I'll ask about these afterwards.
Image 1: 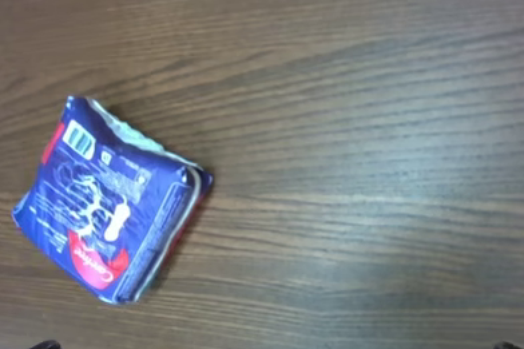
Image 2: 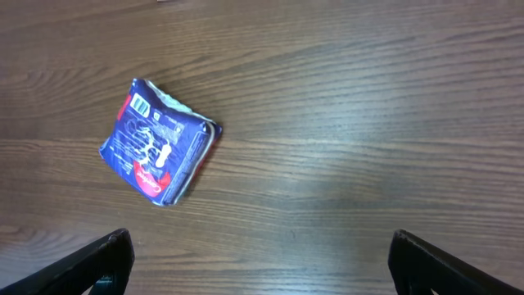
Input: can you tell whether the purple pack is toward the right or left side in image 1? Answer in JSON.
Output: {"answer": "left"}
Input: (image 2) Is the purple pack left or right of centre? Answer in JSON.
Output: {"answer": "left"}
